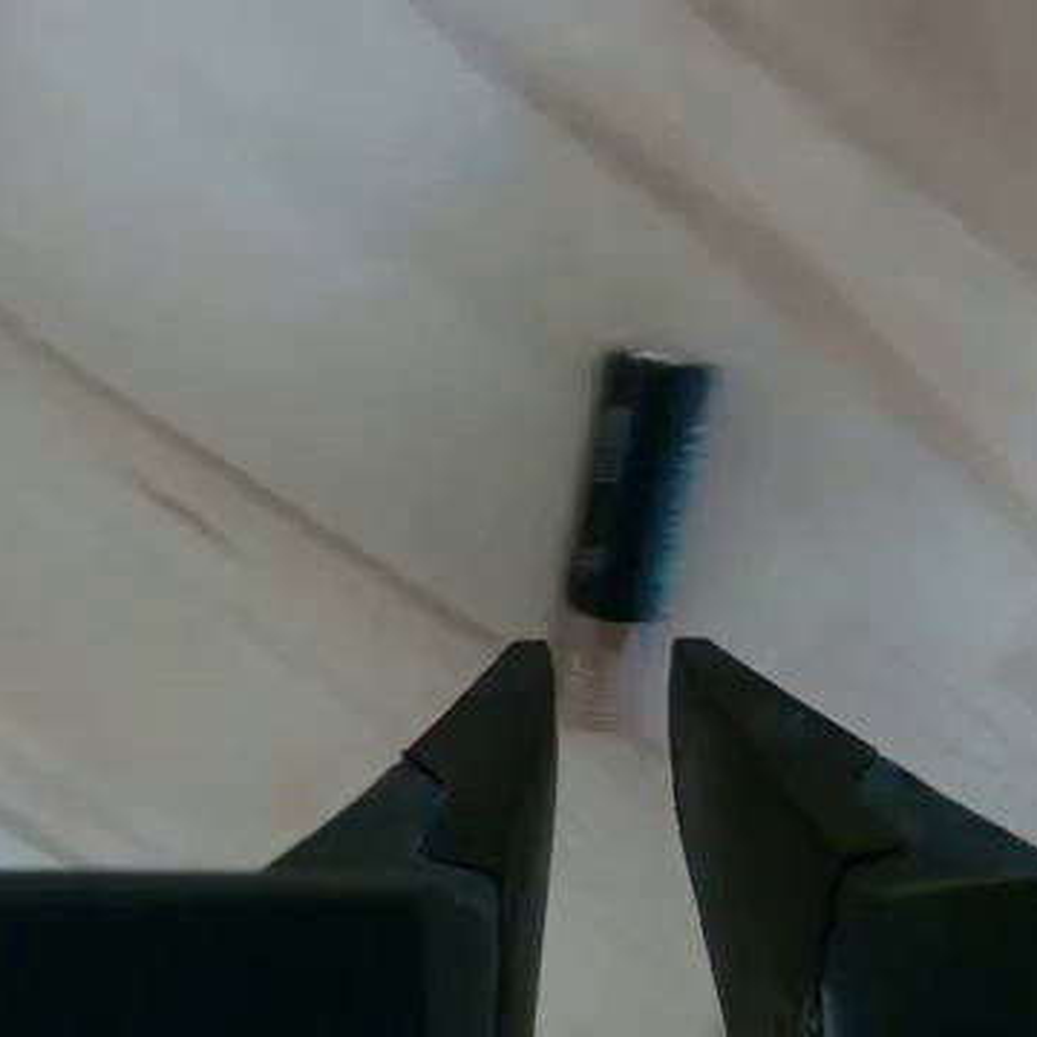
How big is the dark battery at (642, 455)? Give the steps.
Physical size ≈ 3.4 cm
Edges: (614, 622), (659, 355)
Apparent size = √((659 − 614)² + (622 − 355)²) = 271 px
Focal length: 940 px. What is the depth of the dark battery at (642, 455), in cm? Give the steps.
Distance from the camera = focal length × physical size / apparent size = 940 × 3.4 / 271 = 11.8 cm
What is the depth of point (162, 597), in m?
0.13
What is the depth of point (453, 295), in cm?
12.0
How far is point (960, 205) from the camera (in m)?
0.11
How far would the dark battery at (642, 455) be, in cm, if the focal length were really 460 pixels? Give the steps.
Distance from the camera = focal length × physical size / apparent size = 460 × 3.4 / 271 = 5.8 cm
